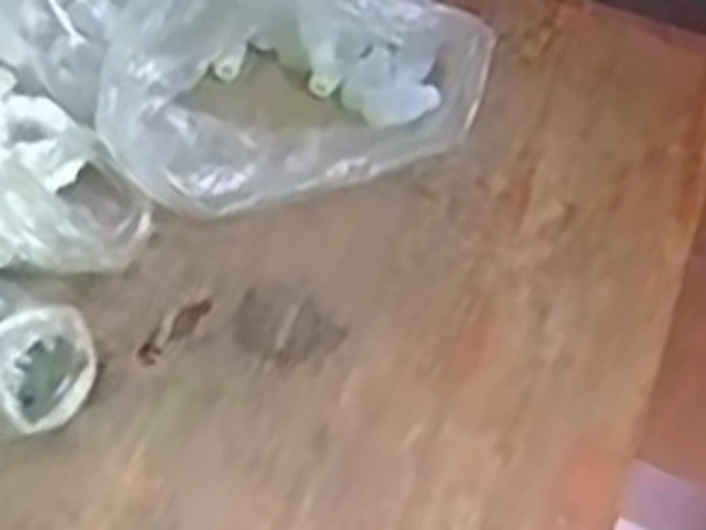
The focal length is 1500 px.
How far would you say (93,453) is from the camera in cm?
72.3

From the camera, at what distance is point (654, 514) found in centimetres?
149.5

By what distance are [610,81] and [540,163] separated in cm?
8.7

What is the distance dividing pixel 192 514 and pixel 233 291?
0.429 feet

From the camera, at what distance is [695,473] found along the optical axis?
136.4 centimetres

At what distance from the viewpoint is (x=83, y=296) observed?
0.78 m

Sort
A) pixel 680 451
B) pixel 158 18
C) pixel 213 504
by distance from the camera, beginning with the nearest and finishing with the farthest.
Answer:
pixel 213 504 → pixel 158 18 → pixel 680 451

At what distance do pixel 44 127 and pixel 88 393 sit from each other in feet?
0.55

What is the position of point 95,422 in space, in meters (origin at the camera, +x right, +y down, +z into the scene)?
(-0.127, 0.078, 0.732)

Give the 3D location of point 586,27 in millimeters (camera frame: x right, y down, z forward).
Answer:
(145, -148, 944)

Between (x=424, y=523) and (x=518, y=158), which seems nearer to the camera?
(x=424, y=523)

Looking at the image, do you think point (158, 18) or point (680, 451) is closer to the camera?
point (158, 18)

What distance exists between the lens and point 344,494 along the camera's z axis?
2.404 ft

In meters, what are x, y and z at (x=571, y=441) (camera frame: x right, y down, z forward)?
(0.110, 0.089, 0.760)

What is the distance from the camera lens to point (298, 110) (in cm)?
88.7

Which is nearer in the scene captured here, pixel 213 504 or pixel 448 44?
pixel 213 504

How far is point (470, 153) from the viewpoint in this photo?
86.0cm

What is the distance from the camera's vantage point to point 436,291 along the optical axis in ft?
2.67

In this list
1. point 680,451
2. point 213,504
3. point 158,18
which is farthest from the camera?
point 680,451

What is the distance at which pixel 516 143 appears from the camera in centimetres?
87.6

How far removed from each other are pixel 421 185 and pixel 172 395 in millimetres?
197

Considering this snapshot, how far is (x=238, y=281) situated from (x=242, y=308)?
0.63 inches

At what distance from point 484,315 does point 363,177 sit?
100mm
